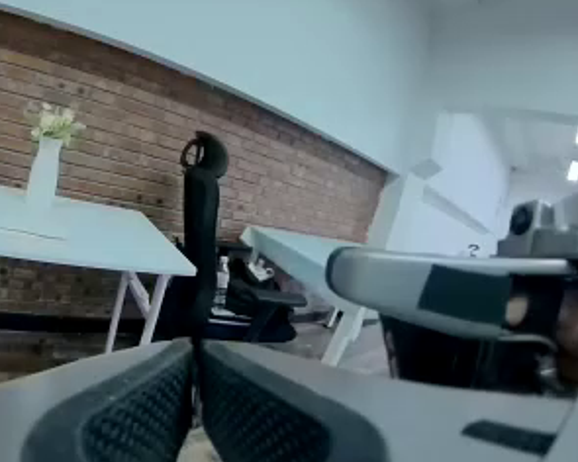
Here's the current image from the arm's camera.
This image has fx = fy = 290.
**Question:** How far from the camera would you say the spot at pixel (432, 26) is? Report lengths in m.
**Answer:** About 2.516 metres from the camera.

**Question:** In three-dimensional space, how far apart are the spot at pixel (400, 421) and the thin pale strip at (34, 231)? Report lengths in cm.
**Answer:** Just about 76.5 centimetres.

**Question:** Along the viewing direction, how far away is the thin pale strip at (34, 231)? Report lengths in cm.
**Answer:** About 52.3 centimetres.

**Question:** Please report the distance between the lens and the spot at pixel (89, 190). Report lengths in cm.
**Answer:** Approximately 110.4 centimetres.

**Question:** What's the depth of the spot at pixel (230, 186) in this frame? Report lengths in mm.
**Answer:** 1634 millimetres from the camera.

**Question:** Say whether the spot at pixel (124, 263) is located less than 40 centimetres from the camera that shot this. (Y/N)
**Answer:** N

